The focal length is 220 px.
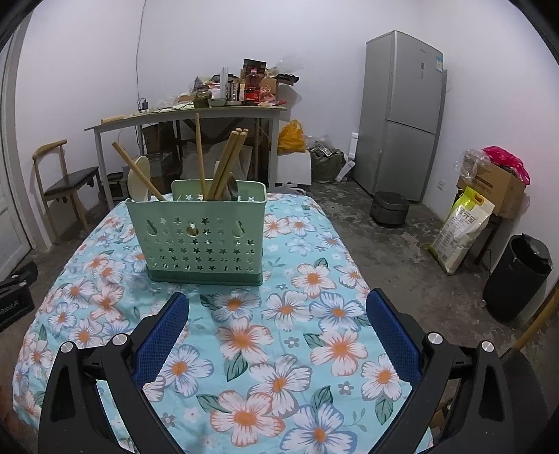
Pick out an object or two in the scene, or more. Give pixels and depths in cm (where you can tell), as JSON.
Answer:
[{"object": "chopsticks", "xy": [229, 164], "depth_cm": 20.8}, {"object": "rice cooker", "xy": [389, 208], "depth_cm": 145.4}, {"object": "spoon", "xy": [138, 182], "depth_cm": 22.9}, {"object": "grey fridge", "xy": [403, 114], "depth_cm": 152.3}, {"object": "black bin", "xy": [518, 278]}, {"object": "rice bag", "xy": [461, 231], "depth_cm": 100.5}]

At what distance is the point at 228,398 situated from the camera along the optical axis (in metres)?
0.174

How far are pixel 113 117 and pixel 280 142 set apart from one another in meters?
1.400

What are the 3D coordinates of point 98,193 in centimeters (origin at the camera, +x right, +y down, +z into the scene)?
(-170.1, -32.9, 154.8)

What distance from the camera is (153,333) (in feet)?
0.230

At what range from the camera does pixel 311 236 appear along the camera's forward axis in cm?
43.4

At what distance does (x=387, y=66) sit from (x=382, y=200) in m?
1.250

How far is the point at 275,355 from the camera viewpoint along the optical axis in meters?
0.227

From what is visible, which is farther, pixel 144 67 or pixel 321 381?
pixel 144 67

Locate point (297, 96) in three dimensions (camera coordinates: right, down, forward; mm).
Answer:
(192, -1356, 1997)

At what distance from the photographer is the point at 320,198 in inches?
72.87

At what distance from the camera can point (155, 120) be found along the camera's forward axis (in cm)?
92.8

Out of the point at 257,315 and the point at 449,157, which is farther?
the point at 449,157

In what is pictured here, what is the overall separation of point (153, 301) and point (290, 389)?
219 millimetres

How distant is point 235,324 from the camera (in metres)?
0.258

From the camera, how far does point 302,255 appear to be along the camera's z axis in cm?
38.0

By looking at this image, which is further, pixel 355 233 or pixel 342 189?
pixel 342 189

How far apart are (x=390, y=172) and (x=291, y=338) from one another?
6.498 ft
